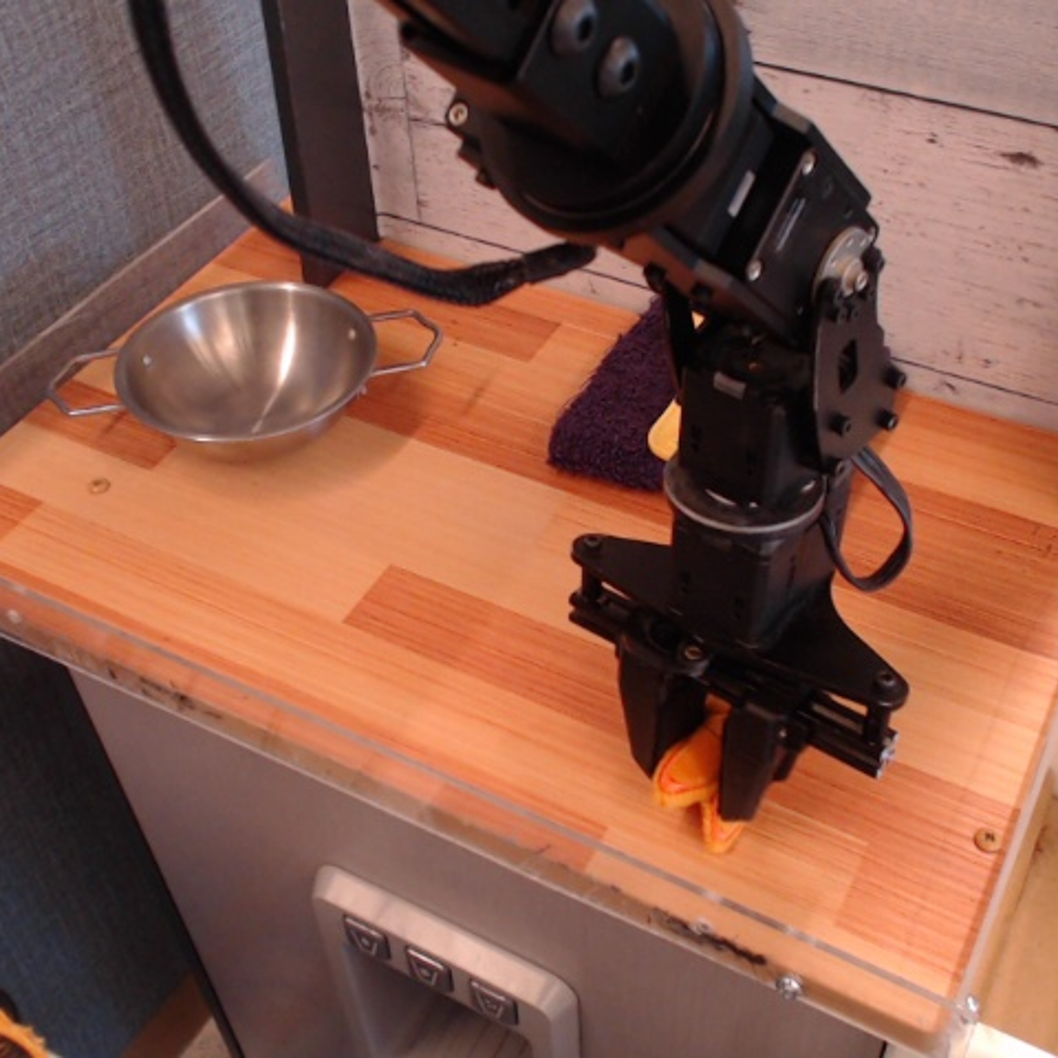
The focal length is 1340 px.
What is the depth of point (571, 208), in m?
0.225
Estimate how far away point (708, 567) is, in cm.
34.4
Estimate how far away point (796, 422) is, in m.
0.310
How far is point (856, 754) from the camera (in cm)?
35.6
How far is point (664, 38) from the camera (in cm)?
20.4
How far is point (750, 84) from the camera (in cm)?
21.6
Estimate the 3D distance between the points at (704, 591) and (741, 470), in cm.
4.3
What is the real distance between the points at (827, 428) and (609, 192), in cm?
10.7
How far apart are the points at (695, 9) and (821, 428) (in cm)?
11.9
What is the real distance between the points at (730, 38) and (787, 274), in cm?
5.9
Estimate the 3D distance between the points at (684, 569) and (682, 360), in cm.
5.8
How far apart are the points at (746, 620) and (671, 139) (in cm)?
16.0
